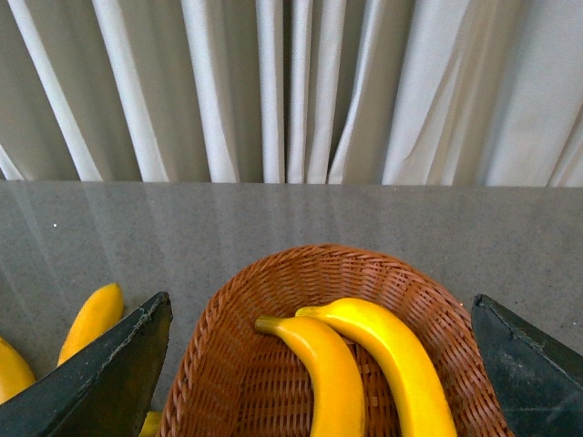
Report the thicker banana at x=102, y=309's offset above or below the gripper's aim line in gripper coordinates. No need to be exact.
8 in down
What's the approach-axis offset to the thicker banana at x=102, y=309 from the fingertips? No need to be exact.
approximately 8 in
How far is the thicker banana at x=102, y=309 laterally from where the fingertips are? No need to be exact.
8 in to the left
